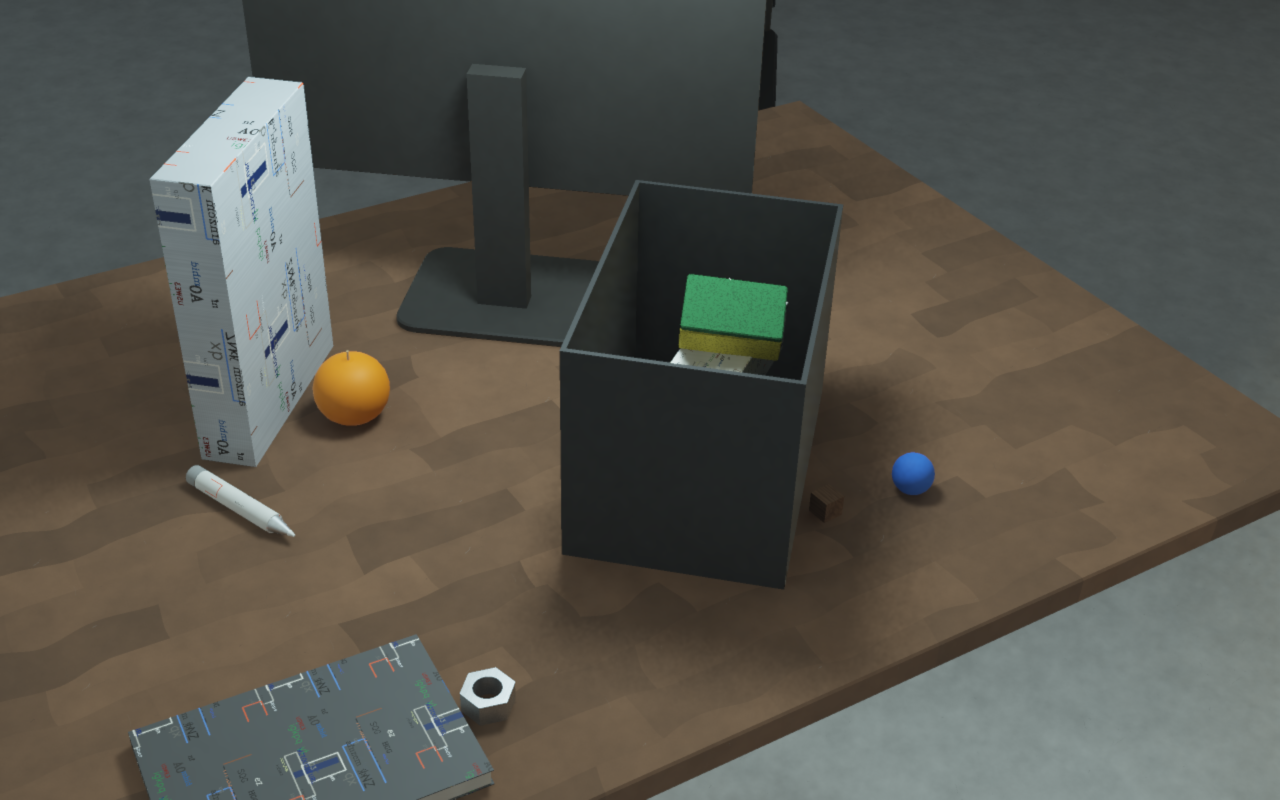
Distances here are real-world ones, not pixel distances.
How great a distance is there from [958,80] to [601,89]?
2785mm

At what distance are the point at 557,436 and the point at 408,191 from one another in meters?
2.157

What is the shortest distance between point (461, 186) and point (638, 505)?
0.732 meters

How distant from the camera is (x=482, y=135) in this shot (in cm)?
155.5

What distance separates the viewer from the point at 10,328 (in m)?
1.635

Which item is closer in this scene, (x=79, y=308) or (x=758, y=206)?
(x=758, y=206)

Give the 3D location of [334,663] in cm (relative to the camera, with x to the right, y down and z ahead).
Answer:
(-24.5, 21.2, 123.0)

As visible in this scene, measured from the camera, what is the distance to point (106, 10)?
172.06 inches

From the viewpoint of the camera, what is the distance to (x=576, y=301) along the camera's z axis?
1.686 m

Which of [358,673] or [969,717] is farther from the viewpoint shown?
[969,717]

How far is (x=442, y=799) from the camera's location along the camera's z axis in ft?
3.735

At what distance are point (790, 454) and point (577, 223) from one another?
679 mm

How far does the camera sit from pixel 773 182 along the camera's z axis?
194.1 centimetres

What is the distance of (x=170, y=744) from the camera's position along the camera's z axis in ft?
3.801

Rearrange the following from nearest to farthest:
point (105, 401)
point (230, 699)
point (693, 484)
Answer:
1. point (230, 699)
2. point (693, 484)
3. point (105, 401)

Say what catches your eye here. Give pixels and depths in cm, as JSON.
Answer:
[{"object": "book", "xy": [322, 737], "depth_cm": 116.7}, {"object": "box", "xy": [245, 267], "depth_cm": 136.9}]

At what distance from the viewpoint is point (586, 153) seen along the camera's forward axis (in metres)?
1.580

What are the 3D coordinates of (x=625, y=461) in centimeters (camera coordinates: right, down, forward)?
(-1.2, 5.2, 128.8)
